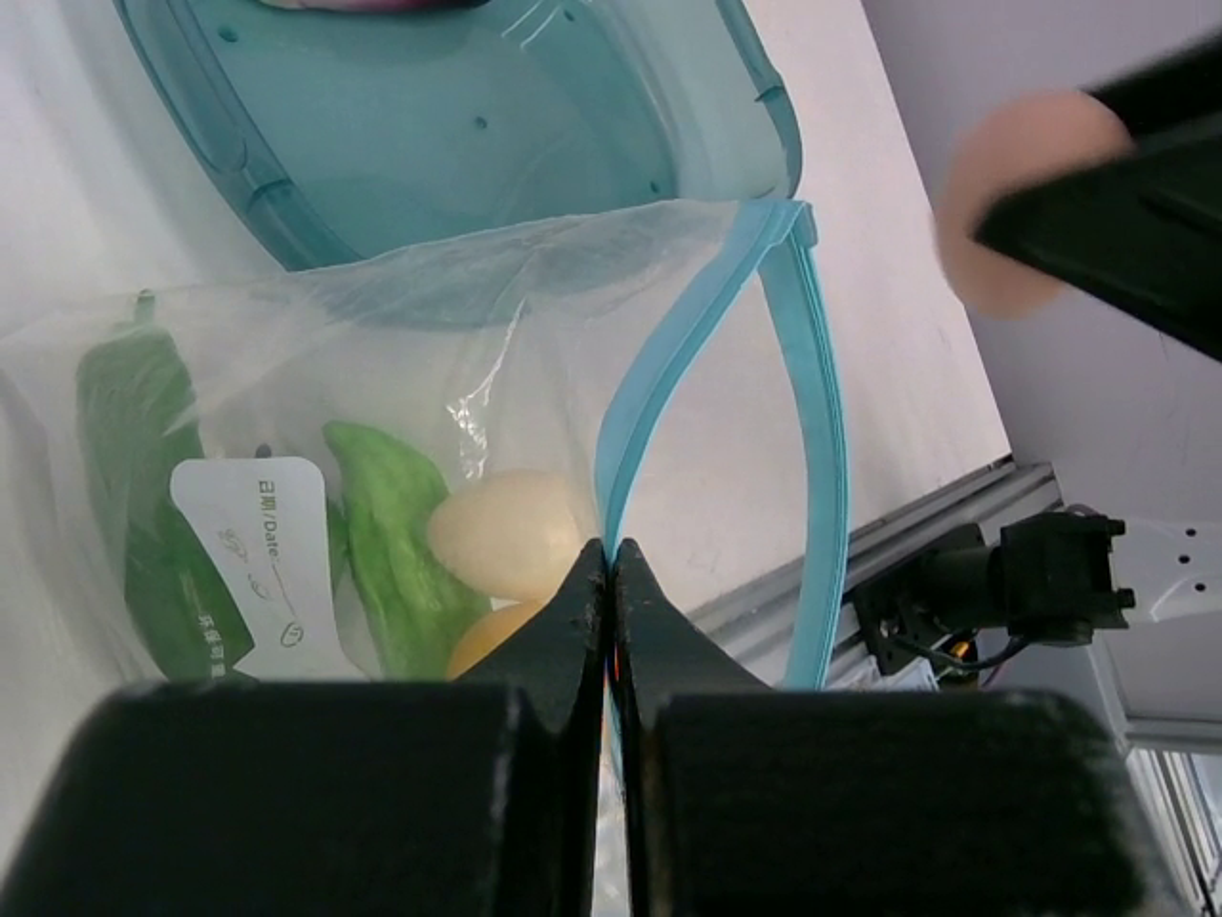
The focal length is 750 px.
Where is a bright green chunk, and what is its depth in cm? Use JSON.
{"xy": [392, 545], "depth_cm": 28.0}
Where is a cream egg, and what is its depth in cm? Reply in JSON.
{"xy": [506, 537], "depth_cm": 27.5}
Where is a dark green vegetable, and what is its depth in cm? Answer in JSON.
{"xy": [132, 480], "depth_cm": 28.3}
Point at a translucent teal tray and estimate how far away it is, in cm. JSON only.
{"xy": [480, 155], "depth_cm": 43.1}
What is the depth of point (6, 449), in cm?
26.8
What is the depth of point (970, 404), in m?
0.738
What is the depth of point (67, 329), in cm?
28.8
